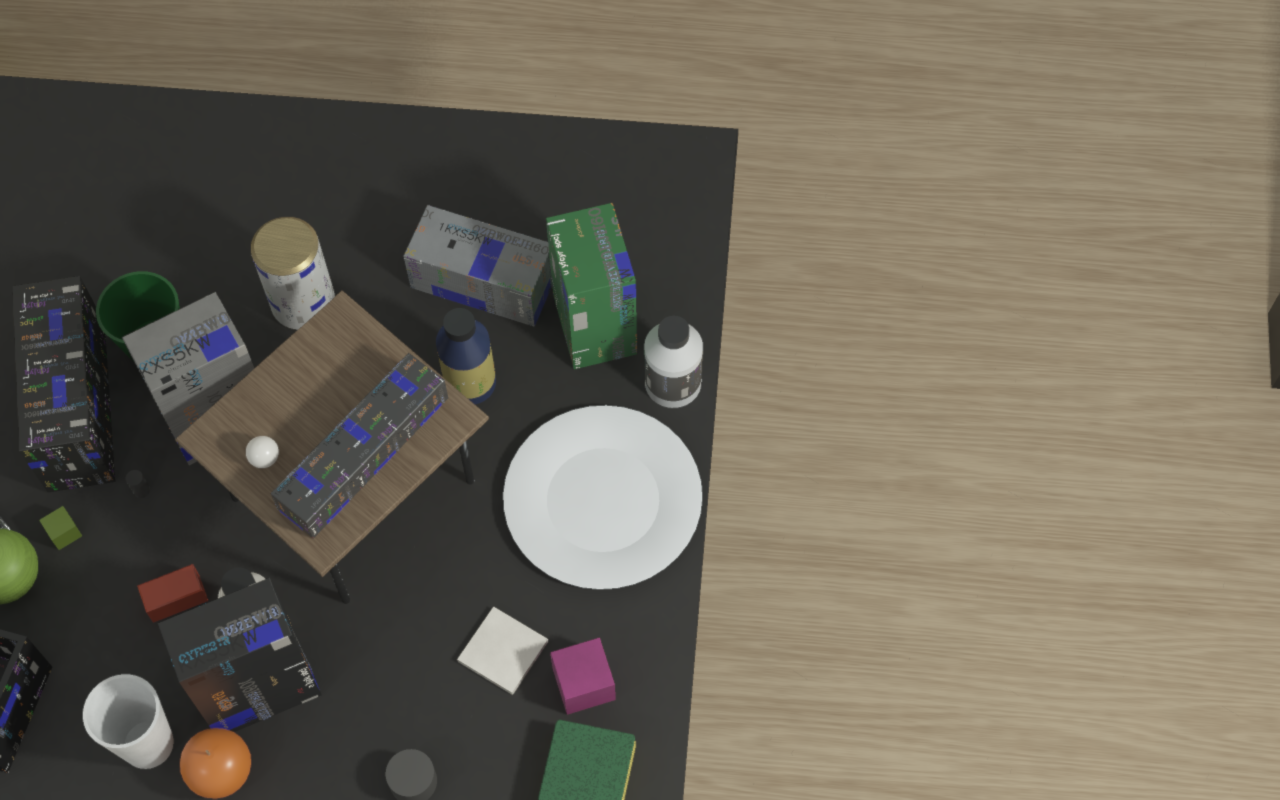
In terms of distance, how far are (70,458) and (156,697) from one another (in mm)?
276

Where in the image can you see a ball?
[262,452]

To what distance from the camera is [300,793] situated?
1.869 m

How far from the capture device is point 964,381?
281.3 centimetres

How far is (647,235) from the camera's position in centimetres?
212.2

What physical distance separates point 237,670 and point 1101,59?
1.805 metres

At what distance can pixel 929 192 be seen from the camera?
2945 mm

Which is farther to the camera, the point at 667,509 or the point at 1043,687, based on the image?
the point at 1043,687

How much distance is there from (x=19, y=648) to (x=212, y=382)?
0.976ft

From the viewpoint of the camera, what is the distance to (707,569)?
2.696 m

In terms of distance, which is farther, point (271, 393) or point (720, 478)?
point (720, 478)

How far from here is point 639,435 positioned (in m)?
2.011

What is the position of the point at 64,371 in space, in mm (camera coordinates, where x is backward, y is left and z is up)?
(-1946, 551, 27)

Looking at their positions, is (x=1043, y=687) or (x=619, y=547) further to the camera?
(x=1043, y=687)

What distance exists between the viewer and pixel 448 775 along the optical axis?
1875mm

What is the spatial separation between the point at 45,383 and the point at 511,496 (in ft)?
1.501

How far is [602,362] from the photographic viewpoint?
205.7 cm

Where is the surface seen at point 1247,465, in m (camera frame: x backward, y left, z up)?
(-2.754, -0.823, -0.089)
